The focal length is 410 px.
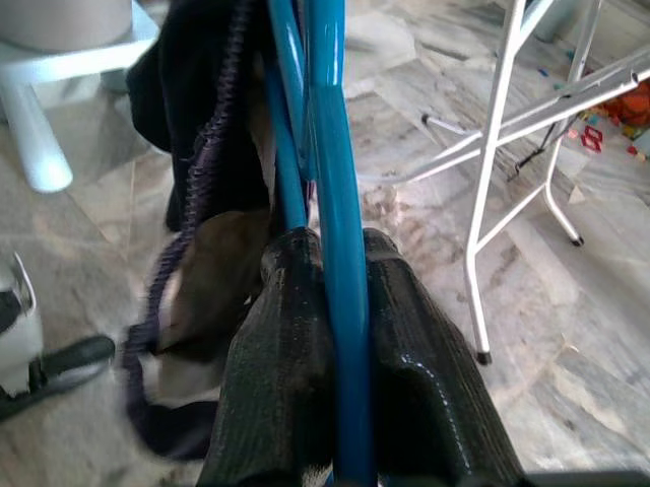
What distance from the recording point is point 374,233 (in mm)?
83

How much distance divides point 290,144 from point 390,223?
3.197ft

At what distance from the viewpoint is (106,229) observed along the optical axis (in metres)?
0.877

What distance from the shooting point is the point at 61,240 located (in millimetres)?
844

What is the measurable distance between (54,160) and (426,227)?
34.45 inches

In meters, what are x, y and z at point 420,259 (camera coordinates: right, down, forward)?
(0.242, 0.051, 1.033)

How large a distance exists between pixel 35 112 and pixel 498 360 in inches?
42.33

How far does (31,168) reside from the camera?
83.6 cm

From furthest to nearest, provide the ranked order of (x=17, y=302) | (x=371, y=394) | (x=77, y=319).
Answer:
(x=77, y=319)
(x=17, y=302)
(x=371, y=394)

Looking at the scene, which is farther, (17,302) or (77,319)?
(77,319)

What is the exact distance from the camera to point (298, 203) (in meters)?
0.113

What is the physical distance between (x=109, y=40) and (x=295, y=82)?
83.4cm

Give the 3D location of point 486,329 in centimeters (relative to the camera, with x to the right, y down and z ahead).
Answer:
(38.0, 21.1, 96.1)

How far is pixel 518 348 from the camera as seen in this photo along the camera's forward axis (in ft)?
3.128

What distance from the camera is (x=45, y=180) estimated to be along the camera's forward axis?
0.861 m

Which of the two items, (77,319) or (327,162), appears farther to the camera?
(77,319)

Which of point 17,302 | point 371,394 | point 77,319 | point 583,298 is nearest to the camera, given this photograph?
point 371,394

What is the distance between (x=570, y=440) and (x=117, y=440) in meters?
0.880

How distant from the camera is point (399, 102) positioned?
4.560 ft

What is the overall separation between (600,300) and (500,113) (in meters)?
0.707

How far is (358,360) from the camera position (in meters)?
0.061

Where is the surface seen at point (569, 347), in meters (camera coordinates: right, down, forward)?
(0.592, 0.263, 0.991)

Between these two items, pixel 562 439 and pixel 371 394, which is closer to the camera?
pixel 371 394
